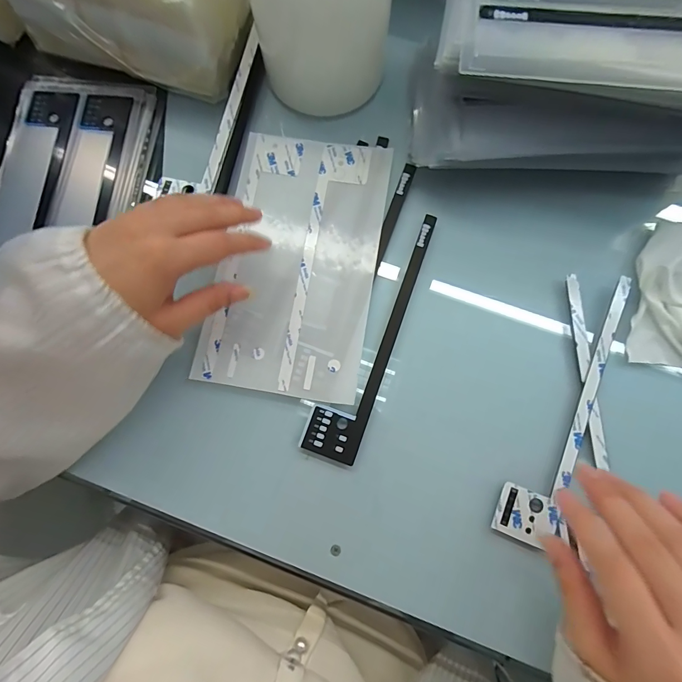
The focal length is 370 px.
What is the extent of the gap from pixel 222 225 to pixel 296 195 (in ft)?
0.315

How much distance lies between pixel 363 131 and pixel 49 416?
0.357 metres

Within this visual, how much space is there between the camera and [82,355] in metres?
0.209

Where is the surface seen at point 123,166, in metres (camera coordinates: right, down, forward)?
(-0.194, -0.155, 0.330)

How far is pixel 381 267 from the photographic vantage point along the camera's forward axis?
0.318 m

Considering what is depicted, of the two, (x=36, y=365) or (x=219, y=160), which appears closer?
(x=36, y=365)

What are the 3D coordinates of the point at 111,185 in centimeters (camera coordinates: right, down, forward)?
(-20.2, -13.7, 32.6)

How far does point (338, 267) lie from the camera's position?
319 millimetres

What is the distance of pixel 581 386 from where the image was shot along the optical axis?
0.296 meters

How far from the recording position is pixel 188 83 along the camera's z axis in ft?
1.077

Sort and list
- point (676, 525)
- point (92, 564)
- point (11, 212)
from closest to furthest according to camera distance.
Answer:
point (676, 525), point (92, 564), point (11, 212)

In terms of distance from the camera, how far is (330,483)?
36.1 cm

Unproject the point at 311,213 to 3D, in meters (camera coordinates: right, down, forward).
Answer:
(-0.026, -0.112, 0.327)

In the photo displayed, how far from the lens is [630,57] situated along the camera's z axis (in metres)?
0.235

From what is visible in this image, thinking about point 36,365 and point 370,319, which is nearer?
point 36,365

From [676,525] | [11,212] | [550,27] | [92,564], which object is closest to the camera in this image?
[676,525]

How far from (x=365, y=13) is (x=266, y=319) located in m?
0.251

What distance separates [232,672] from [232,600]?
0.099 metres

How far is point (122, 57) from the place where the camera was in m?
0.324

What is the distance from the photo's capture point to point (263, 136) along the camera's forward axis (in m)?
0.342

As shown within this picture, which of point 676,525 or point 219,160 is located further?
point 219,160

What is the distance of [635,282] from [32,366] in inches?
16.90

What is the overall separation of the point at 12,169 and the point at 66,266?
21.5cm
